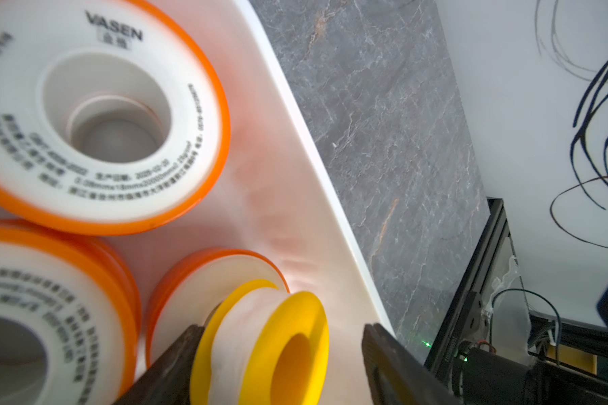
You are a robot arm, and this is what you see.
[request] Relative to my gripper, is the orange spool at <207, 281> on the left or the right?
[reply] left
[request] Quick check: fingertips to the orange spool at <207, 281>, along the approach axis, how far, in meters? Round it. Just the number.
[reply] 0.01
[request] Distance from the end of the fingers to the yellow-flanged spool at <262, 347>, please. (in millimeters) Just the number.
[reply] 25
